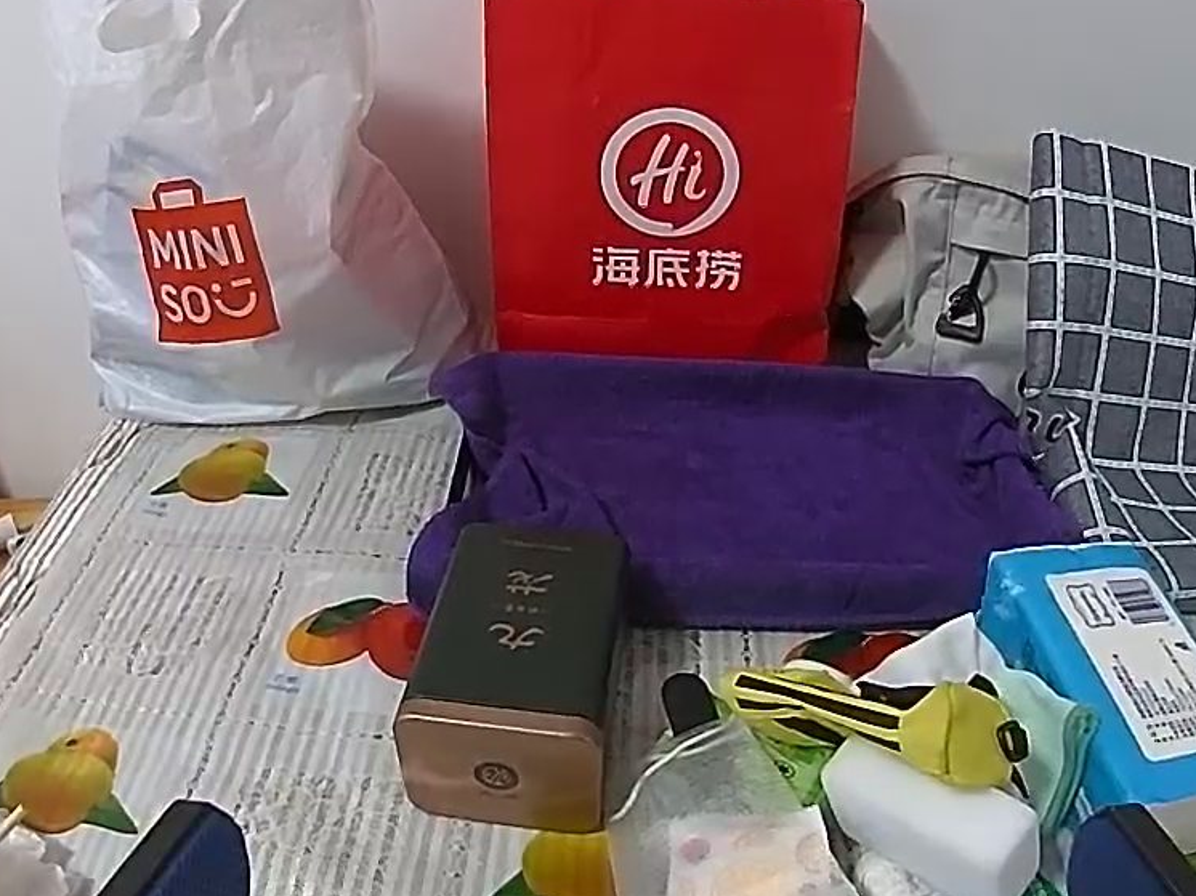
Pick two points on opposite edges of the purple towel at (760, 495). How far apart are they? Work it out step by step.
Actual span ≈ 33.6 cm
Opposite edges: (473, 484), (1055, 508)
Apparent span = √((1055 - 473)² + (508 - 484)²) = 582 px
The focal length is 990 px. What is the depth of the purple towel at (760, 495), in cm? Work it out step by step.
Distance from the camera = focal length · actual span / apparent span = 990 · 33.6 / 582 = 57.2 cm
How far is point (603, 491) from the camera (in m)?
0.573
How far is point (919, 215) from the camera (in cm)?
62.4
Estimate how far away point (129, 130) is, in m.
0.461
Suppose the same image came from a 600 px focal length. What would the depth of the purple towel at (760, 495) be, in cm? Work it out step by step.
Distance from the camera = focal length · actual span / apparent span = 600 · 33.6 / 582 = 34.6 cm
